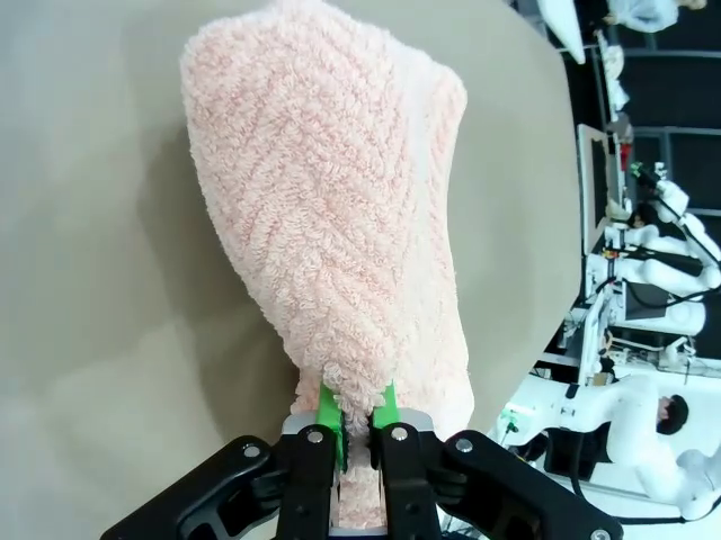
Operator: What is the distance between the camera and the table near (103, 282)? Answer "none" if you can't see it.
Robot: Approx. 14.9 cm
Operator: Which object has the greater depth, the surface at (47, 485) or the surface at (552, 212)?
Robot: The surface at (552, 212)
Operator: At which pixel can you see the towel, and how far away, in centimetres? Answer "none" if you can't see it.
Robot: (339, 215), 11.5 cm
